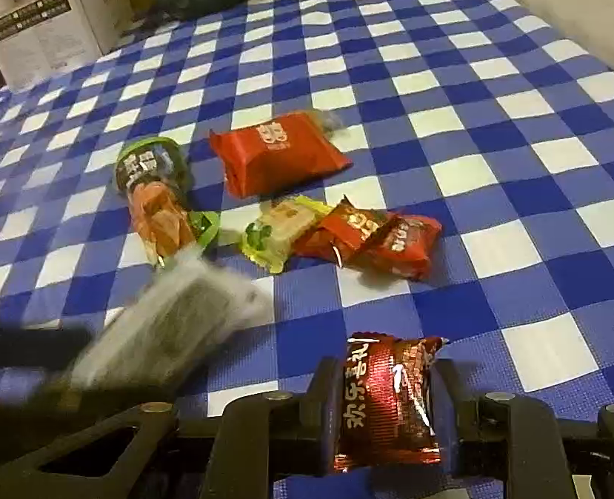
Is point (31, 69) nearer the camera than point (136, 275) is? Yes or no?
No.

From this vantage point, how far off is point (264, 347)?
Roughly 215 millimetres from the viewpoint.

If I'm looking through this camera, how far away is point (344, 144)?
Maybe 310 millimetres.

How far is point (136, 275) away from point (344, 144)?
Estimated: 135 millimetres.

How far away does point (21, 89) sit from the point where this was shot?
Roughly 561 millimetres.

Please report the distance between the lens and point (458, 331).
I'd say 198 millimetres.

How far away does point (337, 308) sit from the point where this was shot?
221 millimetres, roughly.

